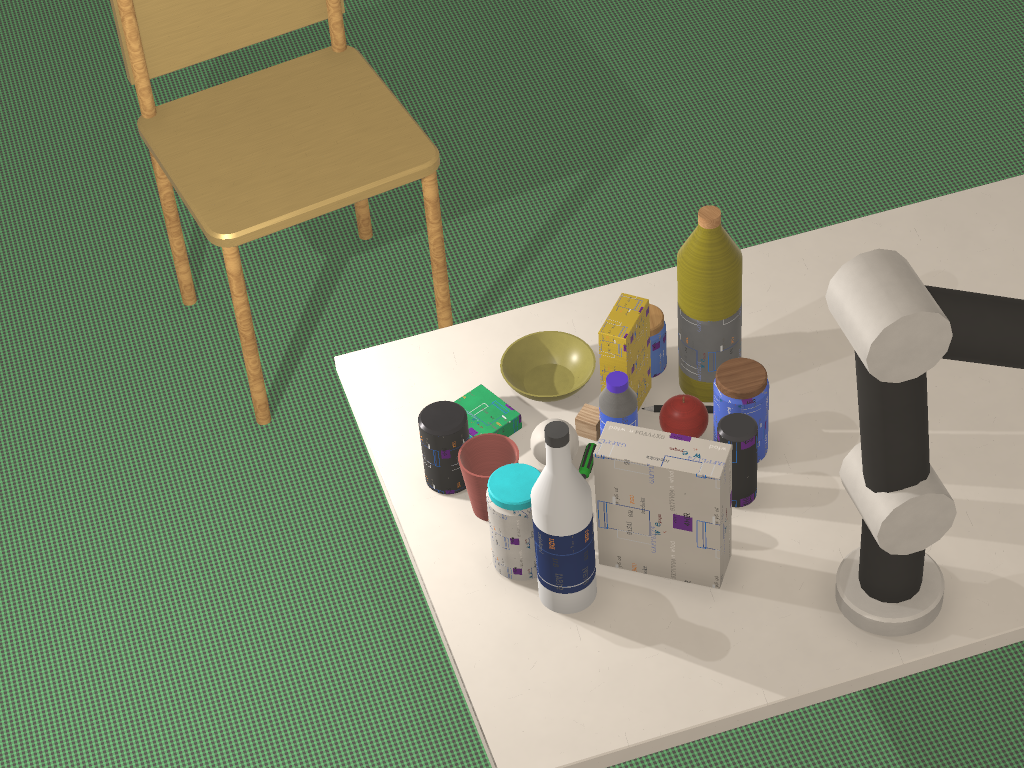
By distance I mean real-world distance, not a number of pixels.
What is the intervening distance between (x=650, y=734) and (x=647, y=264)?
5.875 ft

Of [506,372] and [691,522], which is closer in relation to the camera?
[691,522]

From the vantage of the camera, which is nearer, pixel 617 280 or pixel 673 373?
pixel 673 373

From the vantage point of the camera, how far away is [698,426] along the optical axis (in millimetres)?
3105

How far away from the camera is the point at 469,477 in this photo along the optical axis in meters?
2.995

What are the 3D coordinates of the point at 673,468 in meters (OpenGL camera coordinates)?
(0.200, -0.105, -2.819)

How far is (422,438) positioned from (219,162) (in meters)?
1.156

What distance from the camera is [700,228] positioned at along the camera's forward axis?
118.77 inches

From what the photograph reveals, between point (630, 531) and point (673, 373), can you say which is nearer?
point (630, 531)

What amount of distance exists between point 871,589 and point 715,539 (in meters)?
0.205

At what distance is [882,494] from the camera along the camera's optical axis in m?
2.732

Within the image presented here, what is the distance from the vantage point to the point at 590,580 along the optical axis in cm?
291.4

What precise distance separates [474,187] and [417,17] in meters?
0.623

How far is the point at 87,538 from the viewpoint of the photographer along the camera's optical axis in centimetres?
402.2

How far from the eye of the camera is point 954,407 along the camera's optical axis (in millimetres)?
3158

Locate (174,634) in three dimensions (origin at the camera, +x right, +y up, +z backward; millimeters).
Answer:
(-571, -424, -3851)

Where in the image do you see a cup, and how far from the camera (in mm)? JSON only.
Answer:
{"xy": [482, 464], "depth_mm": 3064}

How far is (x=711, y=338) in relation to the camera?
122.35 inches

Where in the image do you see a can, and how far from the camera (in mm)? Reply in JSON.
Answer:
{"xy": [443, 445], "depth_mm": 3028}
